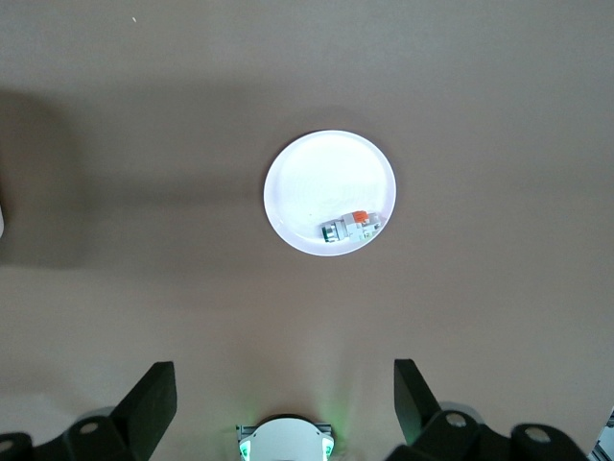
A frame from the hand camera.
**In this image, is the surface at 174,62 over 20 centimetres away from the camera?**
yes

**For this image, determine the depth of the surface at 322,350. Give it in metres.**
0.657 metres

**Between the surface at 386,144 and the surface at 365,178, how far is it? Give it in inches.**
2.1 inches

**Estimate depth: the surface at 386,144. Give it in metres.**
0.511 metres

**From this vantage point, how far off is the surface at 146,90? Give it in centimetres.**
46.7 centimetres

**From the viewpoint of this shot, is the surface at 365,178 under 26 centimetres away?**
no

